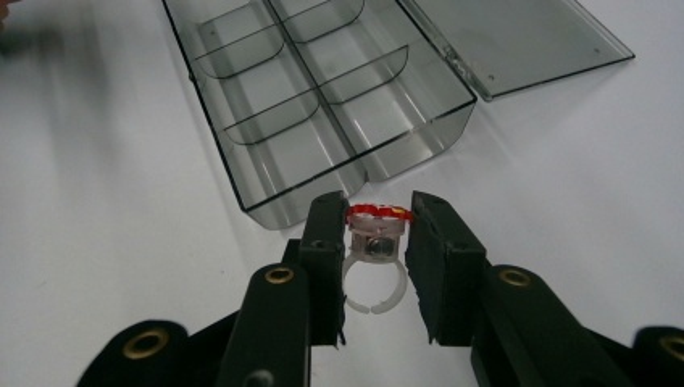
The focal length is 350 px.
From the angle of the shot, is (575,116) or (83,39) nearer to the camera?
(575,116)

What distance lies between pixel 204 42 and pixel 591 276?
0.946ft

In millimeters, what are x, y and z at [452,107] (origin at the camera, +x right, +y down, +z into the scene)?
(62, -48, 196)

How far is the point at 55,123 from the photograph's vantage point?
247 mm

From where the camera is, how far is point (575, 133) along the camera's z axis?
0.205 metres

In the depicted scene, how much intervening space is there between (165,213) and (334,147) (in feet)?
0.364

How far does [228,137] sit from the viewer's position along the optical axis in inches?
8.03

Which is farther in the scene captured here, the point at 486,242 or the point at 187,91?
the point at 187,91

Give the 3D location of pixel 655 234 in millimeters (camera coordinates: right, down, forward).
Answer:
(161, 21, 178)

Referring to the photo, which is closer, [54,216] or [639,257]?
[639,257]

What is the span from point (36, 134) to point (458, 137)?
0.285m

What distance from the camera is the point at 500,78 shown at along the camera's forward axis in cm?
22.3

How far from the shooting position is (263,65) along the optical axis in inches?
9.70

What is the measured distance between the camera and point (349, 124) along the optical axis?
22.1cm

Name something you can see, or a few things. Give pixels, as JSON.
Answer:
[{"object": "small ring", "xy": [371, 249]}]

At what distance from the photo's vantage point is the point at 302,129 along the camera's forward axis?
0.732 ft

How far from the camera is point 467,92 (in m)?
0.172

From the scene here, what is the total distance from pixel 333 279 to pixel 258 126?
160mm
